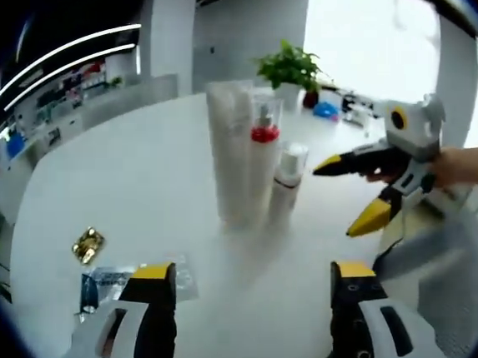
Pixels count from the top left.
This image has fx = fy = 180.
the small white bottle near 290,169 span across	3.1 cm
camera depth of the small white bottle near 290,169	18.6 cm
